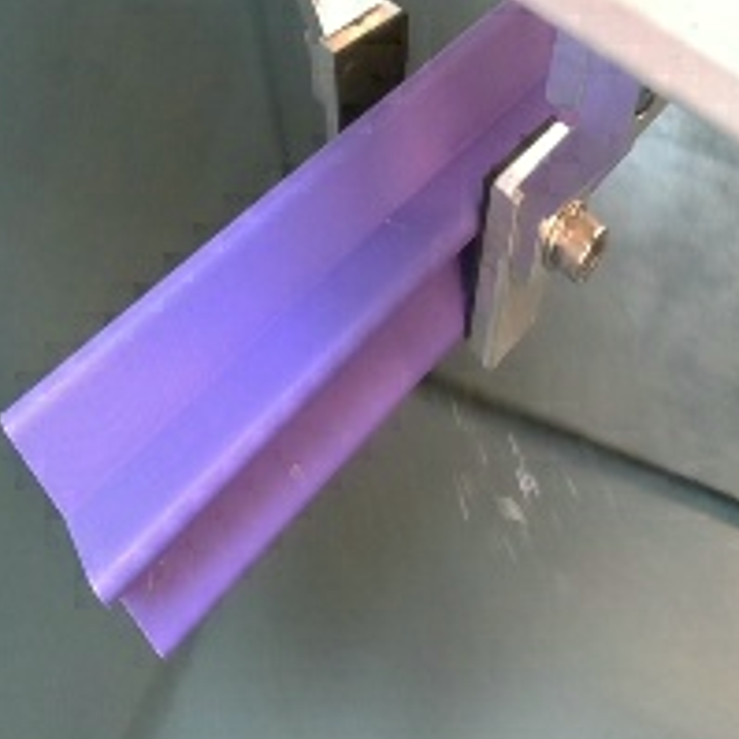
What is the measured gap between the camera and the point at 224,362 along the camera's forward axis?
0.376 ft

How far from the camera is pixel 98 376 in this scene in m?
0.103

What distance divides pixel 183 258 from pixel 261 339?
0.184 metres

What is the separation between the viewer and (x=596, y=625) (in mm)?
275

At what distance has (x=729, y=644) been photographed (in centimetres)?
26.9

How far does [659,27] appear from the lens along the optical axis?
0.202 feet

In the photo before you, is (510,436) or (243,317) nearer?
(243,317)

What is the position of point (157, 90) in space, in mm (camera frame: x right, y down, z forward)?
(-101, -100, 282)

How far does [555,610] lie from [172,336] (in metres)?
0.231

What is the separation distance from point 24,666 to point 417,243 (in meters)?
0.205

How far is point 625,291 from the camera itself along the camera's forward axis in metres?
0.292

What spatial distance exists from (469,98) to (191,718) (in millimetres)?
232

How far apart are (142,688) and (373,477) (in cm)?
13.1

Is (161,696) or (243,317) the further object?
(161,696)

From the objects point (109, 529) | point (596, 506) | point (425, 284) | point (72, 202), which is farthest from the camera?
point (596, 506)

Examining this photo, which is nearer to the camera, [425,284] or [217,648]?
[425,284]

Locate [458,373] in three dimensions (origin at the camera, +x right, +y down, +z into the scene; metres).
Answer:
(0.050, 0.002, 0.323)

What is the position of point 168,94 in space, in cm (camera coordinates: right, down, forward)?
(-9.7, -10.0, 28.5)

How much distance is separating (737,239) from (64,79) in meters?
0.314

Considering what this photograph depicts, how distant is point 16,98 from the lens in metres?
0.239

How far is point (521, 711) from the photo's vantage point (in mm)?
260

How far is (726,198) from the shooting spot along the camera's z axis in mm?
275

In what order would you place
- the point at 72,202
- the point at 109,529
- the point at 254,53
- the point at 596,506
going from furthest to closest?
the point at 254,53, the point at 596,506, the point at 72,202, the point at 109,529
